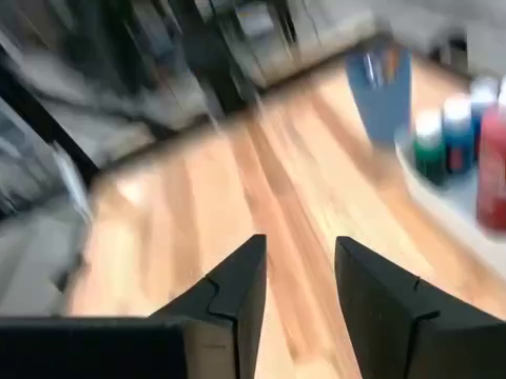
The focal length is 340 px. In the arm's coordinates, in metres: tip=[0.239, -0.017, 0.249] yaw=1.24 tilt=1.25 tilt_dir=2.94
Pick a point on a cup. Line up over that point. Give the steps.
Cup: at (380, 85)
Spot straight below the gripper: below the image
Offset right in the image ≈ 0.088 m
Offset up in the image ≈ 0.345 m
Image right, in the arm's axes = (cos(yaw), sin(yaw)) = (cos(1.24), sin(1.24)) = (0.325, 0.946)
Image up, in the arm's axes = (-sin(yaw), cos(yaw)) = (-0.946, 0.325)
Move = offset right × image right + offset up × image up = 0.088 × (0.325, 0.946) + 0.345 × (-0.946, 0.325) = (-0.298, 0.195) m
Goal = tip + move = (0.239, -0.017) + (-0.298, 0.195) = (-0.059, 0.178) m
Distance to move = √((-0.298)² + 0.195²) = 0.356 m
Already lined up (within 0.02 m)? 0.356 ≥ 0.02, so no
